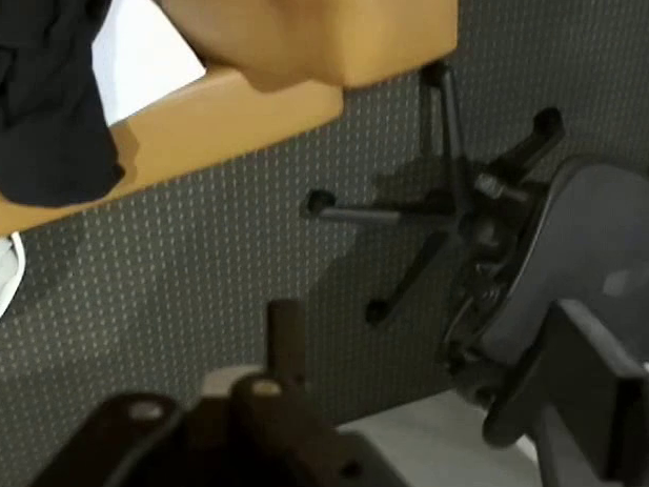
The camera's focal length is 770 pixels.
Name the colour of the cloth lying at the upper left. The cloth is black.
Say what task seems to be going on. It isn't clear what the task is, as the gripper doesn't appear to be holding or handling anything.
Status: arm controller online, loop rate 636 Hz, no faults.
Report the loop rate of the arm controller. 636 Hz
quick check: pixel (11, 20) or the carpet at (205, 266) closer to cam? pixel (11, 20)
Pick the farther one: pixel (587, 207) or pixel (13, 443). pixel (13, 443)
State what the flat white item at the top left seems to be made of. It seems to be made of paper.
